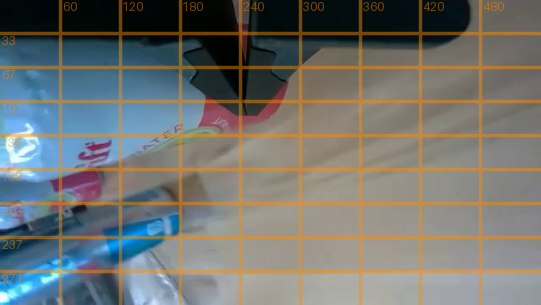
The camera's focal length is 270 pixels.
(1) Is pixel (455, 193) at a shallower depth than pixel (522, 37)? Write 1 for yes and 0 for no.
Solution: 0
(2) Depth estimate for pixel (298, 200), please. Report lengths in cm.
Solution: 16.6 cm.
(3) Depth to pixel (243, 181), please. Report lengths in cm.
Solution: 19.6 cm.
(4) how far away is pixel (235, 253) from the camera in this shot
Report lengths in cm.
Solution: 22.4 cm.
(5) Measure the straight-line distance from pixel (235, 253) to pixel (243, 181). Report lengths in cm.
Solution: 6.9 cm.
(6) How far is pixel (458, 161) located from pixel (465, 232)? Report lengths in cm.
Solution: 3.0 cm.
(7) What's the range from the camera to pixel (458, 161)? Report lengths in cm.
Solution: 10.7 cm.
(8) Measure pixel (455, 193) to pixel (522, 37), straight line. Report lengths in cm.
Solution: 5.8 cm.
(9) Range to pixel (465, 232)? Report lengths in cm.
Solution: 11.1 cm.
